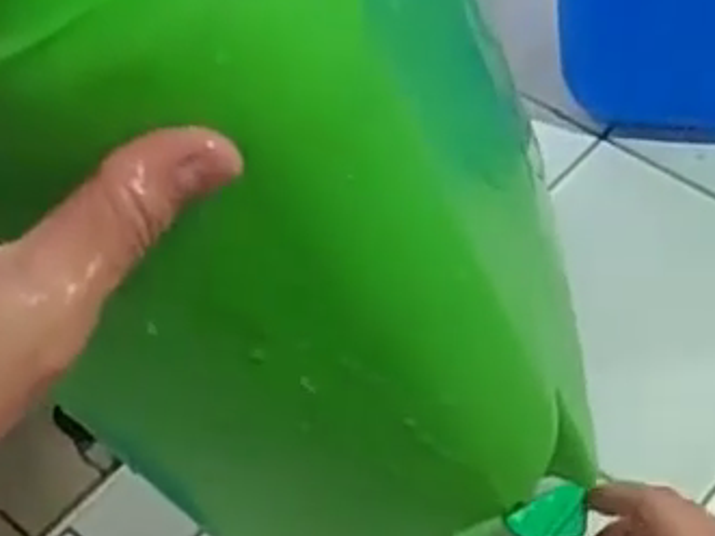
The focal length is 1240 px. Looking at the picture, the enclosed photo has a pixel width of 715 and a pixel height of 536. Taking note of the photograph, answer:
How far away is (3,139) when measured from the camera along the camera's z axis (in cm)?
30.4

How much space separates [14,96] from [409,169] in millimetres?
132

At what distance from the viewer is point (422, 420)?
1.433ft

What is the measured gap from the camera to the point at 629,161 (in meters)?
0.792

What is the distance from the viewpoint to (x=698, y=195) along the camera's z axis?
770mm

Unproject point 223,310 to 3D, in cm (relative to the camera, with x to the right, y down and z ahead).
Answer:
(-4.0, 1.3, 37.8)

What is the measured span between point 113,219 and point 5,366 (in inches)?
1.74

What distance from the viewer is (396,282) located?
39.8 cm

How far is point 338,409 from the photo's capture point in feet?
1.416

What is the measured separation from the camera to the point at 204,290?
36.8cm

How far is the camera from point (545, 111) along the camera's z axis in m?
0.819

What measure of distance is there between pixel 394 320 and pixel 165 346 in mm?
73

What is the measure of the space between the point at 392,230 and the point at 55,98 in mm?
120

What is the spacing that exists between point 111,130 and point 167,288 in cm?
6.4

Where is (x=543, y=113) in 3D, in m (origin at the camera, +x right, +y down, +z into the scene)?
(0.122, -0.101, 0.818)

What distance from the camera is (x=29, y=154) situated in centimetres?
30.8

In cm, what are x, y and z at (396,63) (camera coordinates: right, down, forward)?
(1.2, -6.0, 37.4)
